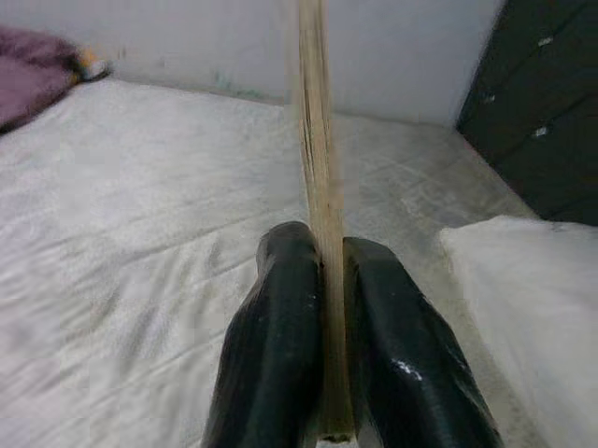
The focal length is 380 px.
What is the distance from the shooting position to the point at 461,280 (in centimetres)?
62.9

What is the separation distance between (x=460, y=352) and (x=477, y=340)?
1.894 feet

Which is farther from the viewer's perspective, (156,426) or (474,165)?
(474,165)

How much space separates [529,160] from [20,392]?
1086 millimetres

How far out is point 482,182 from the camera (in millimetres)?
1023

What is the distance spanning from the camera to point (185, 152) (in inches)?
35.54

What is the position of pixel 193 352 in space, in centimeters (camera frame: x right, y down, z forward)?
(-13.5, 16.3, 47.8)

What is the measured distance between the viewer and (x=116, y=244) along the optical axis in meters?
0.615

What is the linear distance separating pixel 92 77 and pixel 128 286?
92.8cm

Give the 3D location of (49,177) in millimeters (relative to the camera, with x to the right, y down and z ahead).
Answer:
(-493, -89, 740)

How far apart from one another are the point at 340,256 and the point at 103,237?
0.632 meters

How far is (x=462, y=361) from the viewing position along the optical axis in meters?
0.063

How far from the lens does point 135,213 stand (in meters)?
0.689

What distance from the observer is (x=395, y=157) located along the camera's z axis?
107.3cm

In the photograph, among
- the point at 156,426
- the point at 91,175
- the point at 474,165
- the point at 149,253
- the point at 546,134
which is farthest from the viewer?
the point at 474,165

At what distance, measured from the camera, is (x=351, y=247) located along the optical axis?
8.2cm

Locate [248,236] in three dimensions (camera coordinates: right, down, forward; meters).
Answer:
(-0.095, 0.024, 0.682)

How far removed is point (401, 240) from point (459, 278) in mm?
147

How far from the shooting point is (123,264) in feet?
1.907

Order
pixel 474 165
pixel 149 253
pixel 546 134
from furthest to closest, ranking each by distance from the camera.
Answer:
pixel 474 165 → pixel 546 134 → pixel 149 253

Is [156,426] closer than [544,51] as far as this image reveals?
Yes

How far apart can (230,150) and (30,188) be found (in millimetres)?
423

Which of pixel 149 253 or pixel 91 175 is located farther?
pixel 91 175
